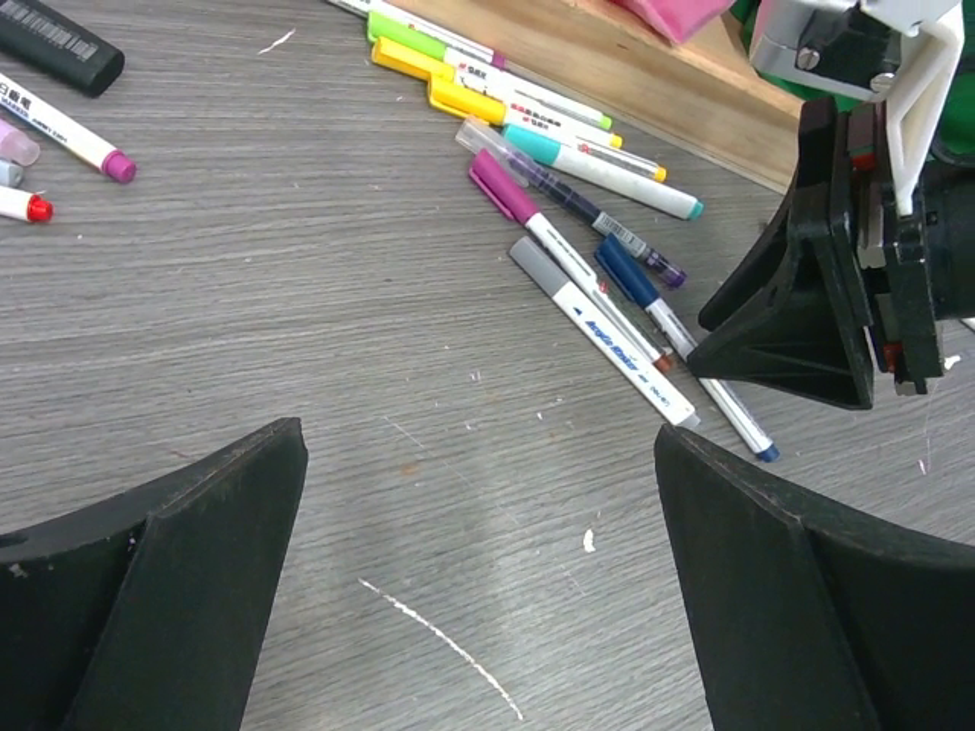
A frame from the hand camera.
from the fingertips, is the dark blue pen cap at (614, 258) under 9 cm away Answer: No.
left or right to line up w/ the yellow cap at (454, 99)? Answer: Looks like left.
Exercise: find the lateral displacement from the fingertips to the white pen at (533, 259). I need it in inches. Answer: Around 0.9 in to the right.
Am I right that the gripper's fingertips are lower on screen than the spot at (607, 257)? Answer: Yes.
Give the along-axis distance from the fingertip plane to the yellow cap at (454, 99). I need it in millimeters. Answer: About 211 mm.
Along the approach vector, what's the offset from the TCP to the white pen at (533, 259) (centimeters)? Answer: 13.9 cm.
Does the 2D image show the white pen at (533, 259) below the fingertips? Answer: No.
